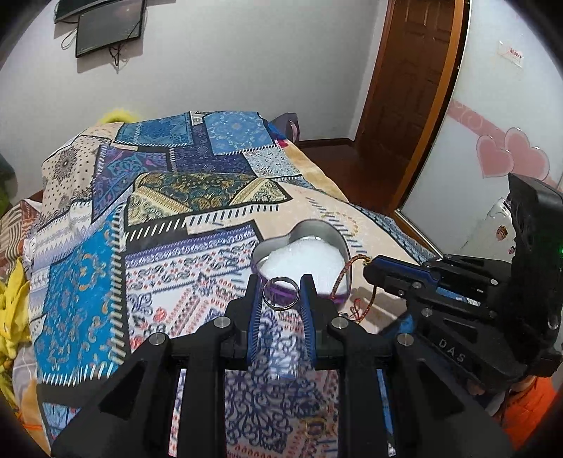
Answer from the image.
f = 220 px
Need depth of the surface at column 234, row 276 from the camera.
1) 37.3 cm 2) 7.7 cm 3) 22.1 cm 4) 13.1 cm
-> 3
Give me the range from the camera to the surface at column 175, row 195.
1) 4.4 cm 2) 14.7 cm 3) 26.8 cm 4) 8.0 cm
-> 3
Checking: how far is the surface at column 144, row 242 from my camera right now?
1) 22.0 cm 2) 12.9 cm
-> 1
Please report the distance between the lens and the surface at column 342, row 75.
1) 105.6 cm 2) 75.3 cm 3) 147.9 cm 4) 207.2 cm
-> 3
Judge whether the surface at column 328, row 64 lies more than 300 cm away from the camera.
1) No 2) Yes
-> 1
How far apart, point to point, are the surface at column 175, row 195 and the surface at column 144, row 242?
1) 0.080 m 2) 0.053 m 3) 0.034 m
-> 1
